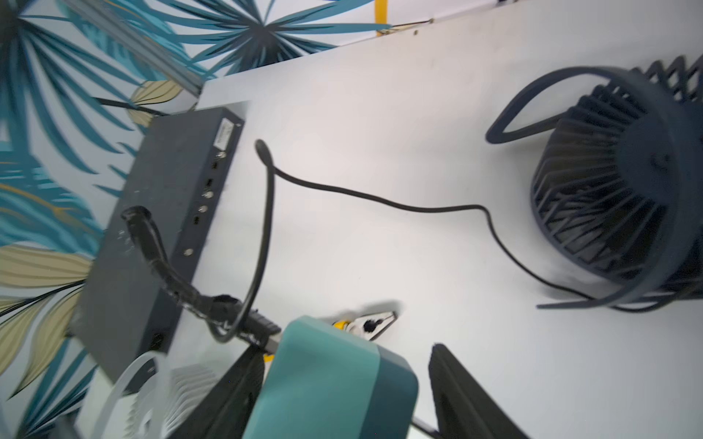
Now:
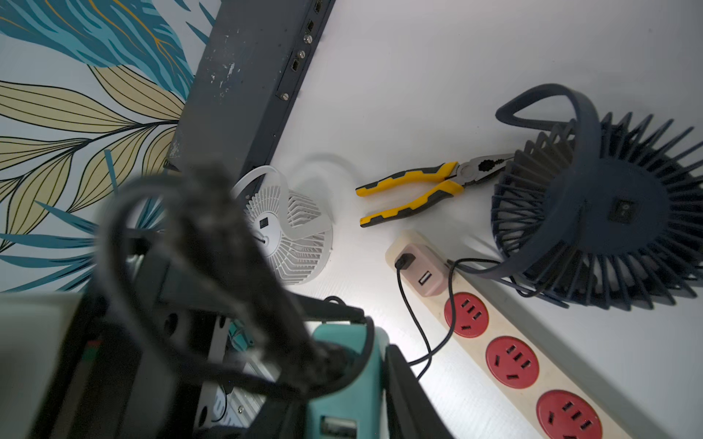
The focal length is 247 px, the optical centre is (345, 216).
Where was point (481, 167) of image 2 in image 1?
[366, 327]
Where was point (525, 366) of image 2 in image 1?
out of view
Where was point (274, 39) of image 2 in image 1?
[175, 197]
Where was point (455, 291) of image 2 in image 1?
out of view
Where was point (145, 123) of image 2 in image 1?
[38, 296]
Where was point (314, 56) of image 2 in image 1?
[219, 205]
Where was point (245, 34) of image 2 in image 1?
[152, 191]
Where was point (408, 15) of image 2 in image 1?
[292, 169]
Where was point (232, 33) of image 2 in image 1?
[141, 189]
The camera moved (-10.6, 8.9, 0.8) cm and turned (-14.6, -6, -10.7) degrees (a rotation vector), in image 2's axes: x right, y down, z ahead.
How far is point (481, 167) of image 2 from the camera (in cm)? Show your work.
In image 1: (366, 327)
Lens distortion: small
With the camera's turn undone = (366, 327) rotated by (14.6, 6, 10.7) degrees = (376, 263)
Parallax in x = 376 - 481 = -105 px
Pixels from centre = 376 - 345 = 31 px
Depth = (focal length · move right - pixels from centre · move ahead) / parallax = (247 · (-10.6) - 31 · 0.8) / (-105) = (-2618.2 - 24.8) / (-105) = -2643 / (-105) = 25.2 cm
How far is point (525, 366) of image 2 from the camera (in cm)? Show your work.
In image 1: out of view, so can't triangulate
Depth ≈ 19.9 cm
